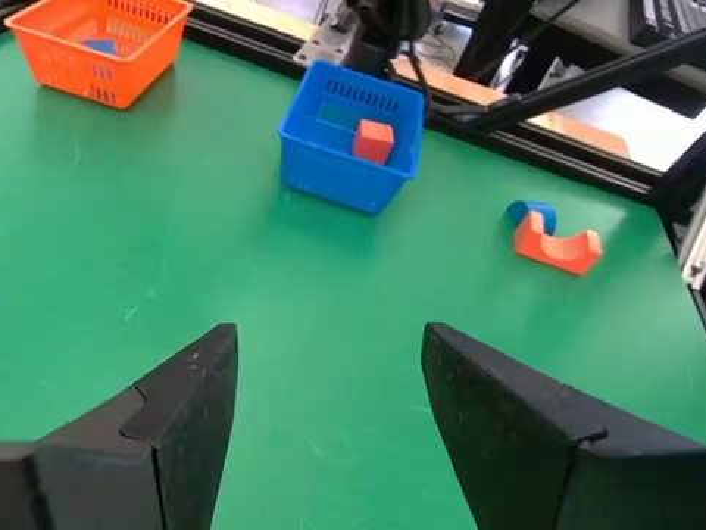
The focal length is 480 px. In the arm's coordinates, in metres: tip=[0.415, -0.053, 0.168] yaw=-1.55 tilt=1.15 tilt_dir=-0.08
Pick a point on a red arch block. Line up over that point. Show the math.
Red arch block: at (558, 242)
Spot straight below the gripper: below the image
Gap right in the image ≈ 0.263 m
Gap up in the image ≈ 0.248 m
Image right, in the arm's axes = (cos(yaw), sin(yaw)) = (cos(-1.55), sin(-1.55)) = (0.021, -1.000)
Image up, in the arm's axes = (-sin(yaw), cos(yaw)) = (1.000, 0.021)
Move = gap right · image right + gap up · image up = 0.263 · (0.021, -1.000) + 0.248 · (1.000, 0.021) = (0.254, -0.258) m
New position = tip + move = (0.415, -0.053) + (0.254, -0.258) = (0.669, -0.311) m
Length of the move = √(0.254² + (-0.258)²) = 0.362 m
Lined up to begin with (within 0.02 m)? 0.362 ≥ 0.02, so no
